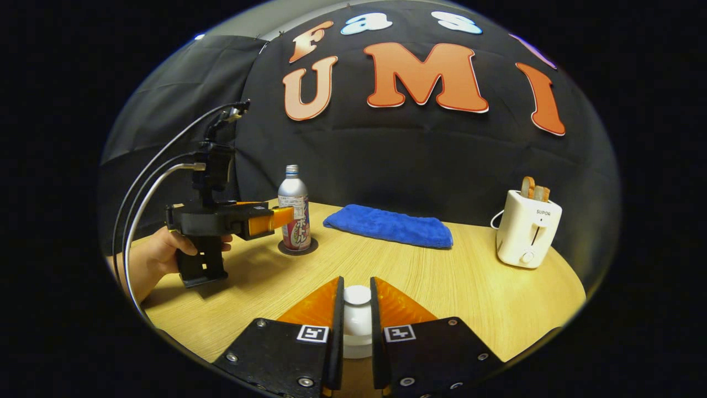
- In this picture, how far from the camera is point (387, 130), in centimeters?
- 49.3 centimeters
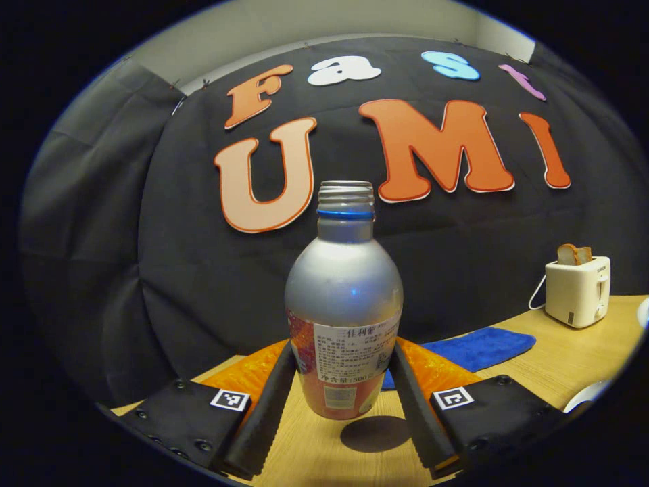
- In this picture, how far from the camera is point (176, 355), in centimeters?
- 44.2 centimeters
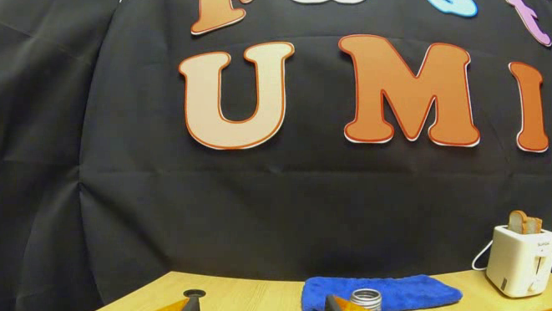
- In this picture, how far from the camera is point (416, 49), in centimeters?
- 58.2 centimeters
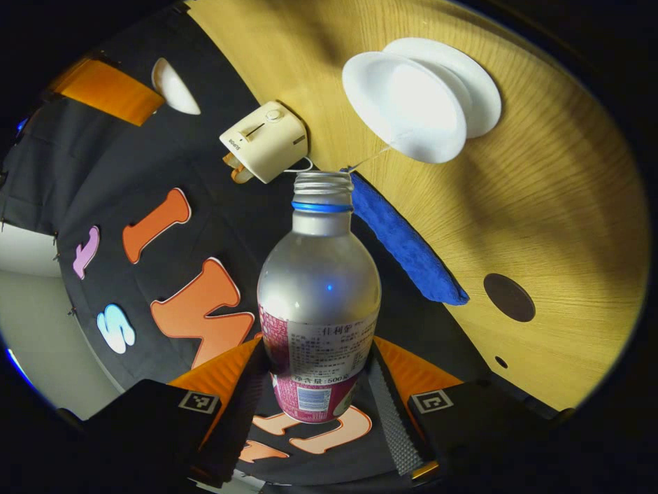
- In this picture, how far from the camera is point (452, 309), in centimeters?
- 44.9 centimeters
